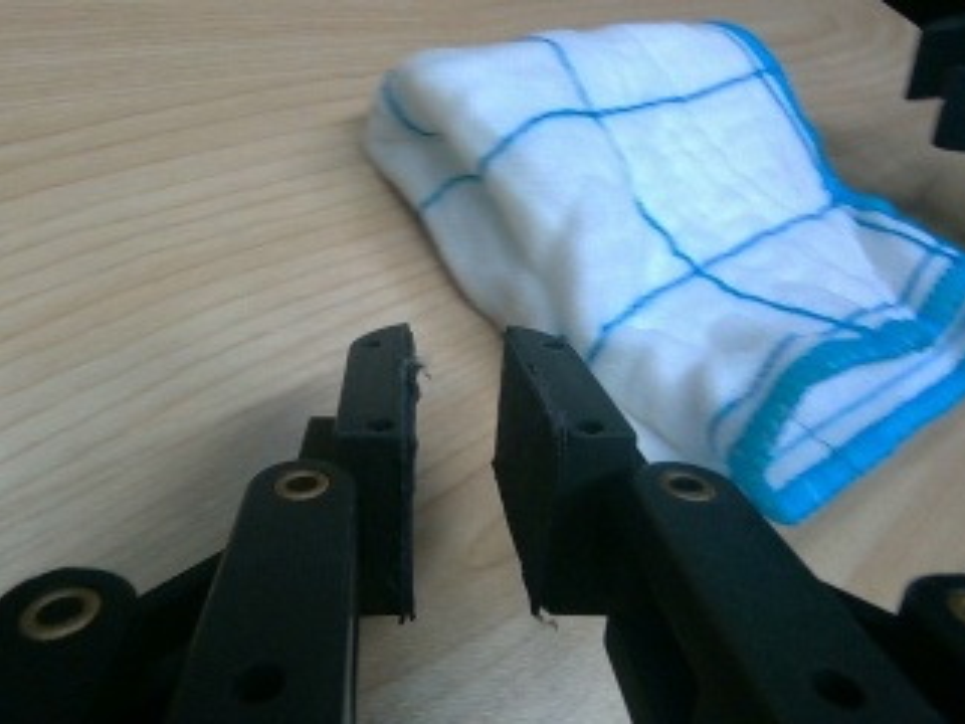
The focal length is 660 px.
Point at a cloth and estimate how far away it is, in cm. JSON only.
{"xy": [601, 158], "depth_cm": 15.1}
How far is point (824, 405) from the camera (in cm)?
14.2
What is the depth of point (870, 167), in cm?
26.0
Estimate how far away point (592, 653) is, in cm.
11.2
